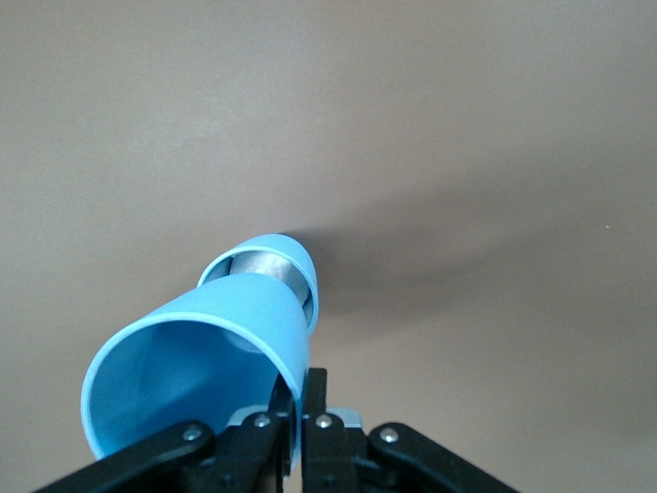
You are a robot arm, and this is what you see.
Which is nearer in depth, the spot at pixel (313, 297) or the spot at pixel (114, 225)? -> Of the spot at pixel (313, 297) and the spot at pixel (114, 225), the shallower in depth is the spot at pixel (313, 297).
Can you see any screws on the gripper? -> Yes, several shiny ones.
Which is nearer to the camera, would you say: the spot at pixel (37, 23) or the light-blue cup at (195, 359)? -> Comparing the spot at pixel (37, 23) with the light-blue cup at (195, 359), the nearer to the camera is the light-blue cup at (195, 359).
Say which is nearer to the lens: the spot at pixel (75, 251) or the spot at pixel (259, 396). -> Between the spot at pixel (259, 396) and the spot at pixel (75, 251), the nearer to the camera turns out to be the spot at pixel (259, 396).
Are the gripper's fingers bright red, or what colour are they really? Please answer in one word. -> Black
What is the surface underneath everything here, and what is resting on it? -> Light-blue cups on a plain greyish-beige surface.
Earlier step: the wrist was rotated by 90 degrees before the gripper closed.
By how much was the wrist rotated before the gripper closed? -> The wrist was rotated by 90 degrees.
